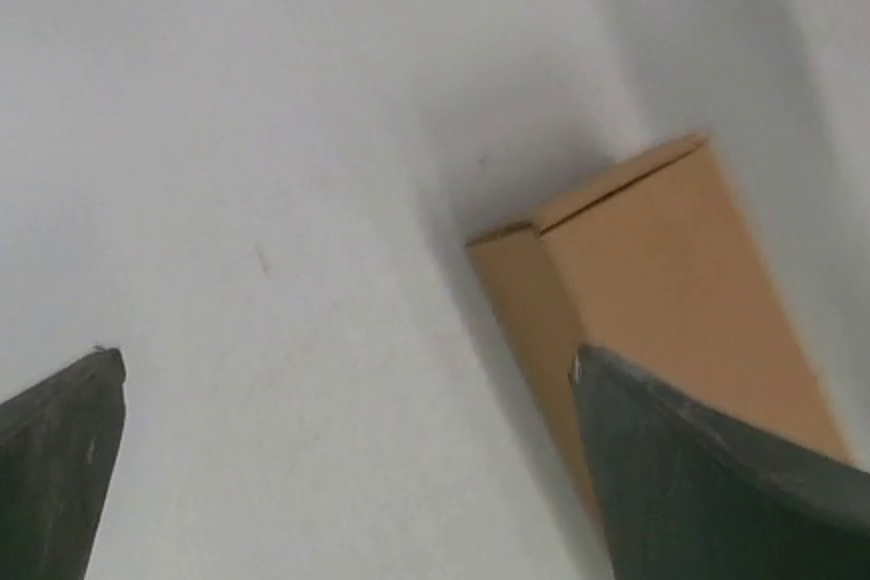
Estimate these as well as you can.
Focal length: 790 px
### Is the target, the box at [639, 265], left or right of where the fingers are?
The box at [639, 265]? right.

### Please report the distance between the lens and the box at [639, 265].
27.9 centimeters or so.

